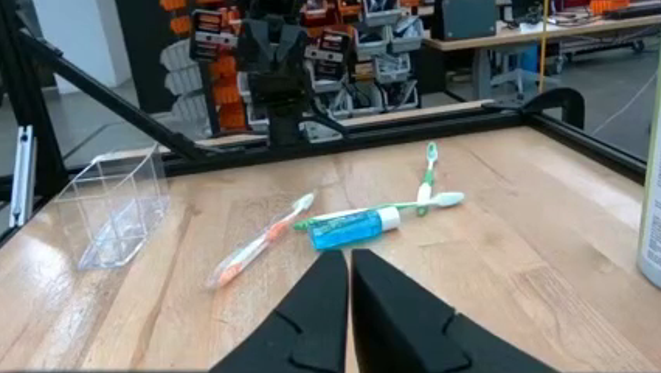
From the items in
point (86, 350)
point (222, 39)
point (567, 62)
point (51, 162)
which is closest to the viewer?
point (86, 350)

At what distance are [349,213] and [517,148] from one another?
0.296 metres

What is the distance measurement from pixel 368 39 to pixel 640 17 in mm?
1218

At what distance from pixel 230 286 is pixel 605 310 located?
297 mm

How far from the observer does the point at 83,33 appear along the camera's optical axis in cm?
473.7

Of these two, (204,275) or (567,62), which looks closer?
(204,275)

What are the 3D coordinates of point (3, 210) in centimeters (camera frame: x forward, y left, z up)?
(72.4, 49.7, -3.7)

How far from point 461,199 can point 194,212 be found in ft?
1.039

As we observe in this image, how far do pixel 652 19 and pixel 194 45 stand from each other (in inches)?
94.39

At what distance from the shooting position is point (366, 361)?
90mm

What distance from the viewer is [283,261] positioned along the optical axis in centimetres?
47.8

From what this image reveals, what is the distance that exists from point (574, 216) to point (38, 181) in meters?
0.698

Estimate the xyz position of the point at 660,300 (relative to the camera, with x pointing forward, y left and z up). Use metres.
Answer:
(0.373, -0.236, -0.082)

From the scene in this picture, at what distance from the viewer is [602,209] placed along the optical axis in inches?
20.04

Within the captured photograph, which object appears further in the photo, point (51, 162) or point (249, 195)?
point (51, 162)

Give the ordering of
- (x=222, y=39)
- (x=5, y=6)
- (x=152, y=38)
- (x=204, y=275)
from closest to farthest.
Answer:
(x=204, y=275)
(x=222, y=39)
(x=5, y=6)
(x=152, y=38)

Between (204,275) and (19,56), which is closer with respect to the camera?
(204,275)

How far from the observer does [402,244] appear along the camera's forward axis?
1.595 feet

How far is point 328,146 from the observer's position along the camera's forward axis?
2.492ft

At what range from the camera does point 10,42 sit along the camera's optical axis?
64.9cm

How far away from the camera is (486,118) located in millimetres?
777

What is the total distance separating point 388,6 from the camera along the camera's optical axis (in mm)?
2240

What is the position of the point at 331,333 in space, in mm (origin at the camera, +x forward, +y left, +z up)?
(68, 0, -20)
